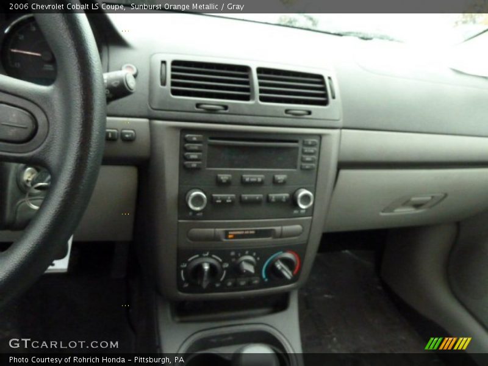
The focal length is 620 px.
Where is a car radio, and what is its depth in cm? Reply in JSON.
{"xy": [246, 175], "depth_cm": 92.7}
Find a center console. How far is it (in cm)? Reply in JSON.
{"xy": [233, 230], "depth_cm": 95.1}
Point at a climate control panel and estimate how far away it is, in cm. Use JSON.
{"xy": [238, 269], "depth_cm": 97.9}
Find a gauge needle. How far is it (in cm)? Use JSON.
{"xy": [25, 52], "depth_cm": 84.0}
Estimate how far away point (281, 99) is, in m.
0.93
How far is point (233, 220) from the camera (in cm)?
94.5
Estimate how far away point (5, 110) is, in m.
0.69
